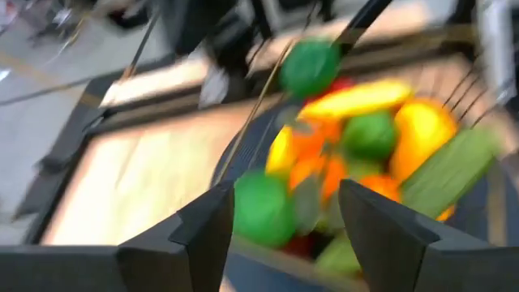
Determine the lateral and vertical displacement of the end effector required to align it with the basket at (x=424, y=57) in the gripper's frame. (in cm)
Right by 24.6 centimeters / up by 5.0 centimeters
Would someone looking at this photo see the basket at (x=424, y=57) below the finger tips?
No
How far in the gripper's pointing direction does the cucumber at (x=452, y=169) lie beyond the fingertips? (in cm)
Around 6.9 centimeters
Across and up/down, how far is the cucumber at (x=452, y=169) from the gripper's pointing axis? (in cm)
Right by 12.2 centimeters / down by 2.0 centimeters
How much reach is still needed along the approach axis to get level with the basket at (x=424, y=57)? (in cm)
Around 33.9 centimeters
